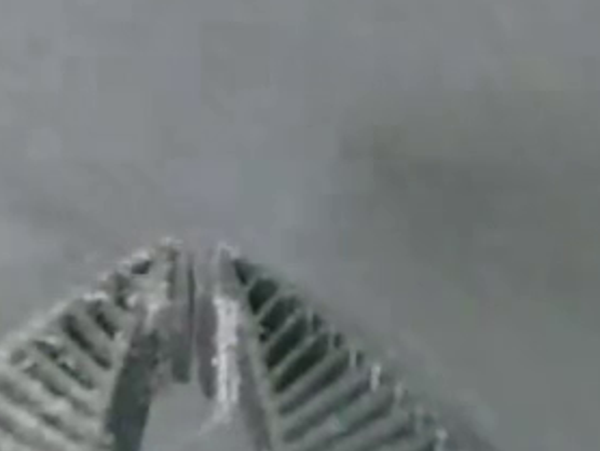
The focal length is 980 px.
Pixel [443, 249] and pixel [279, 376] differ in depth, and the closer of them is pixel [279, 376].
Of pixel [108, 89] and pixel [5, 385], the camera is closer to pixel [5, 385].
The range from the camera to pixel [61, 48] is 152 millimeters.
